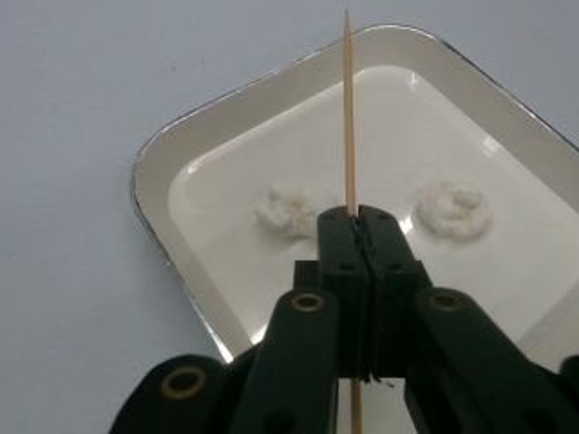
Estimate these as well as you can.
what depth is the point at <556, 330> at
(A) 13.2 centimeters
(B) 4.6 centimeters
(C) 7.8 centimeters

A

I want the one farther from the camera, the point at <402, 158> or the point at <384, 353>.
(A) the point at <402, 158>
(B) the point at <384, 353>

A

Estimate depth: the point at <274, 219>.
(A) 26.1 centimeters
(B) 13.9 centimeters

B

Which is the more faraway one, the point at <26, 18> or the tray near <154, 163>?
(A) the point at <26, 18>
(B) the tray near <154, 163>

A

